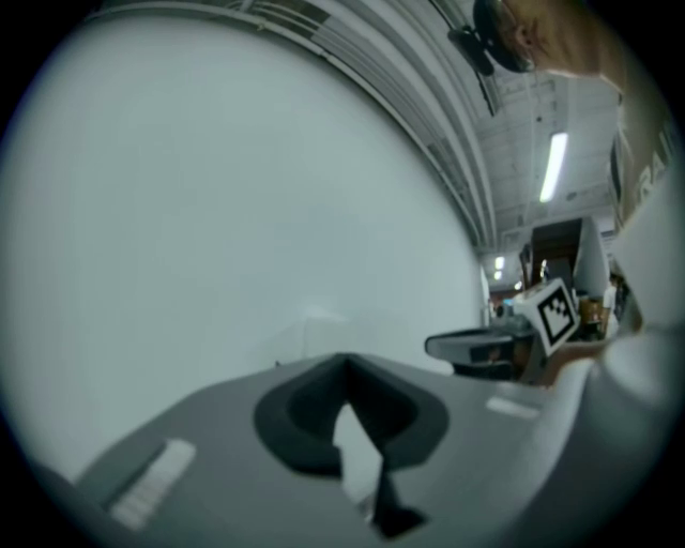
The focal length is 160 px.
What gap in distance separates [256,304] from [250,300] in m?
0.013

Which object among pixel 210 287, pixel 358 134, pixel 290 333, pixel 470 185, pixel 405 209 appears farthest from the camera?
pixel 470 185

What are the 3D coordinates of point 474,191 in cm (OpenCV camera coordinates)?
(147.2, -92.9, 140.3)

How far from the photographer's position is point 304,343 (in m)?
0.319

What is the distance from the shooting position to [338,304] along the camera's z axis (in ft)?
1.293

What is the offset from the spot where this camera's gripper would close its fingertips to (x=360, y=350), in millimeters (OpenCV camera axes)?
(38, 160, 311)

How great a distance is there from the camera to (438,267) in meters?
0.946

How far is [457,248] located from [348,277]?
1632 millimetres

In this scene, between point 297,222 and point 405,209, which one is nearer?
point 297,222

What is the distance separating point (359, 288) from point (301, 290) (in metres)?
0.175

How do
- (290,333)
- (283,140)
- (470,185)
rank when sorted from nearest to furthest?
(290,333) → (283,140) → (470,185)

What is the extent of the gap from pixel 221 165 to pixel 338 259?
34.3 cm

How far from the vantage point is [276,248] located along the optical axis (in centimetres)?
31.0

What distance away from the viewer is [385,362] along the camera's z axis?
88 mm

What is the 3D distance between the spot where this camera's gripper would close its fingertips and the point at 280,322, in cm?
23.2

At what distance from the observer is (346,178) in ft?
1.570

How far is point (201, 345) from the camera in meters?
0.199

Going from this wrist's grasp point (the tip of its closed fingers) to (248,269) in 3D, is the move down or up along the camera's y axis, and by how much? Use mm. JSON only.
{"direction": "up", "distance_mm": 61}

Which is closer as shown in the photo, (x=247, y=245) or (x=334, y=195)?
(x=247, y=245)

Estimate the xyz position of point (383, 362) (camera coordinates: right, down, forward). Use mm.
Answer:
(24, 54, 89)

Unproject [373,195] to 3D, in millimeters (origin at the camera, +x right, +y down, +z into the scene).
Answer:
(109, -292, 562)

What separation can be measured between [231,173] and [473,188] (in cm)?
213.6

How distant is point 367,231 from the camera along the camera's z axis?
1.663ft

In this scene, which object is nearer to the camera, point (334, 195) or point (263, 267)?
point (263, 267)

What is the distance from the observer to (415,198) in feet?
2.820

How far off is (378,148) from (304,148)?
48.1 centimetres

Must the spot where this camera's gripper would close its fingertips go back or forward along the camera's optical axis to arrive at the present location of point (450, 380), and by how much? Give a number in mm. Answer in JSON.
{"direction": "back", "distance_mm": 54}
